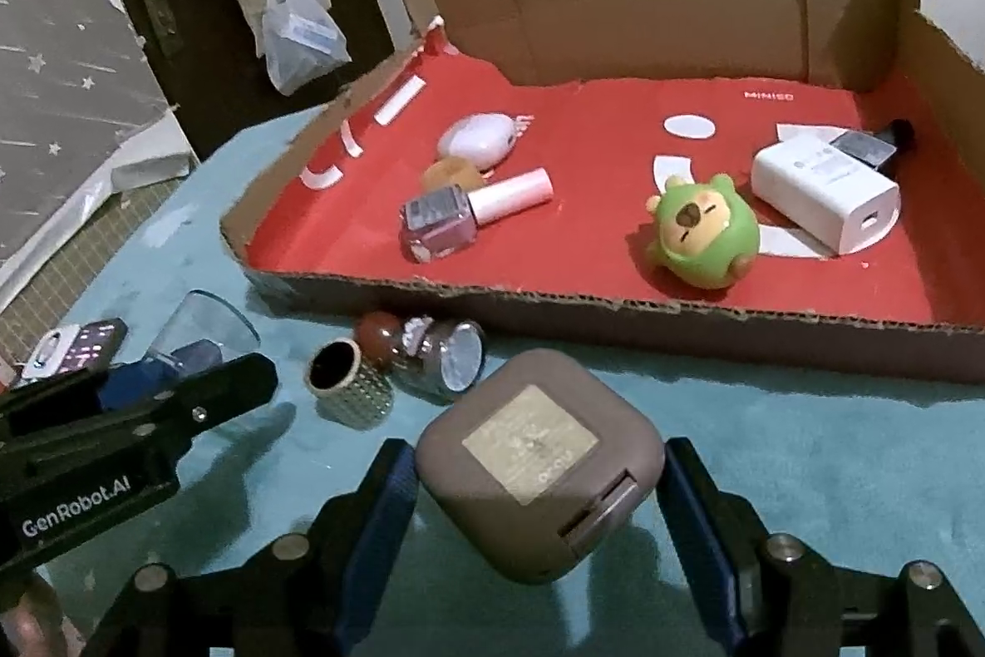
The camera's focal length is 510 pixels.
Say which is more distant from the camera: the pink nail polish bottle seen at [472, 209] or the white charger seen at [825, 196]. pink nail polish bottle
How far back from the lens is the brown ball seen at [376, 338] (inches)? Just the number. 7.6
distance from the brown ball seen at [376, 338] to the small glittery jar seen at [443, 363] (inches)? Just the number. 1.4
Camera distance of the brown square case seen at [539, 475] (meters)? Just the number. 0.105
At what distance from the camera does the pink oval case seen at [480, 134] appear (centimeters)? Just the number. 28.9
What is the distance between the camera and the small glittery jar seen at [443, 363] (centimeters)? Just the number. 17.8
